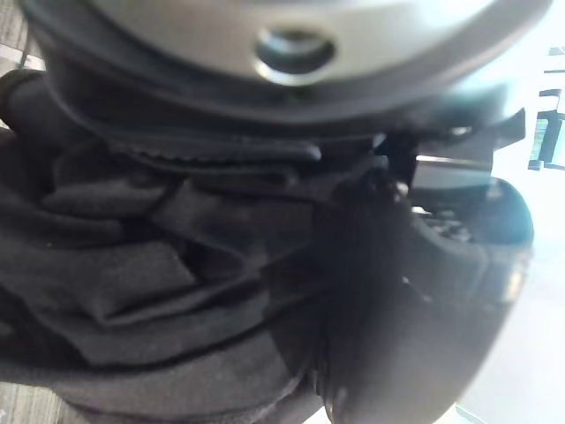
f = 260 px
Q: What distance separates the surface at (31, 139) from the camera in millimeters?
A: roughly 81 millimetres
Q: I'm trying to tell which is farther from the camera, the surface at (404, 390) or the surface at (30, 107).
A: the surface at (30, 107)
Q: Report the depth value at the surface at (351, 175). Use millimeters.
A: roughly 70 millimetres
